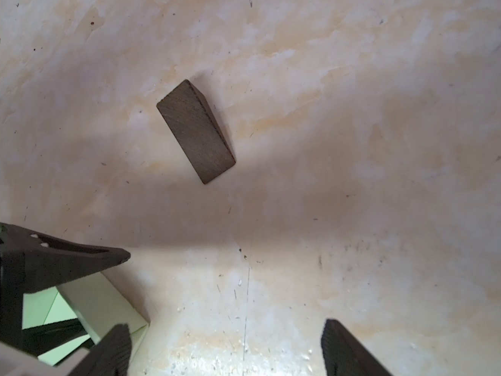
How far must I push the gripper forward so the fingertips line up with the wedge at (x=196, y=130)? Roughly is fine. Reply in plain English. 12 cm.
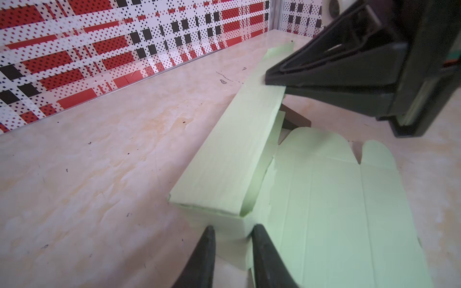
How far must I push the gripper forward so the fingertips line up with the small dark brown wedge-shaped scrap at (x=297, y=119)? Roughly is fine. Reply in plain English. 18 cm.
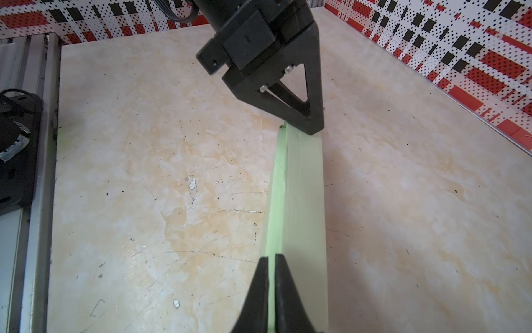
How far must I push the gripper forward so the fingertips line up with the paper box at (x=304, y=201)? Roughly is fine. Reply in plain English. 5 cm.
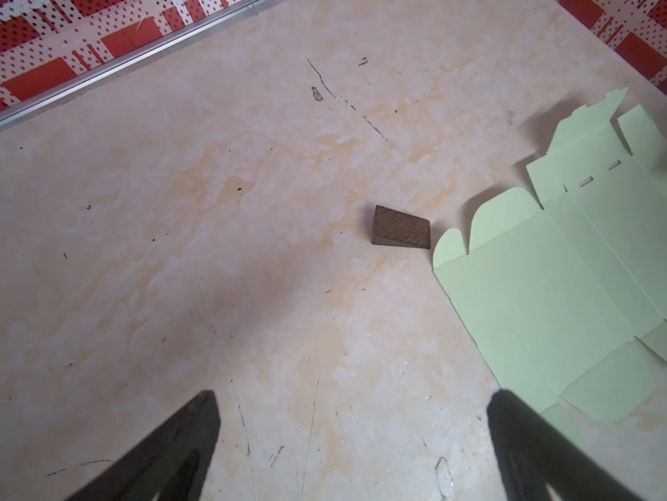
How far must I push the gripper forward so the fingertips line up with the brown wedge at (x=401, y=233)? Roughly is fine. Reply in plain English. 19 cm.
